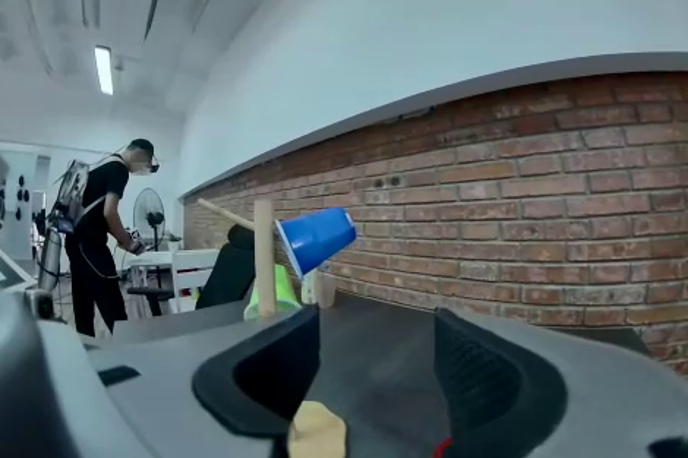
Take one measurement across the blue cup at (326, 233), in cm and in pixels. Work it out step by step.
Actual size ~ 7.7 cm
Edges: (287, 250), (352, 223)
Size in pixels = sqrt((352 - 287)**2 + (250 - 223)**2) = 70 px
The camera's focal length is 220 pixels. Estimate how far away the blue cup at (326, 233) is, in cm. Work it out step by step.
Depth = focal length * actual size / size in pixels = 220 * 7.7 / 70 = 24.2 cm
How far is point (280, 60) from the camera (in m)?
1.142
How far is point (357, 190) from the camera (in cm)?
89.1
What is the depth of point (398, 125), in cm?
79.1
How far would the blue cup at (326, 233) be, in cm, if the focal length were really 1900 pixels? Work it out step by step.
Depth = focal length * actual size / size in pixels = 1900 * 7.7 / 70 = 209.0 cm
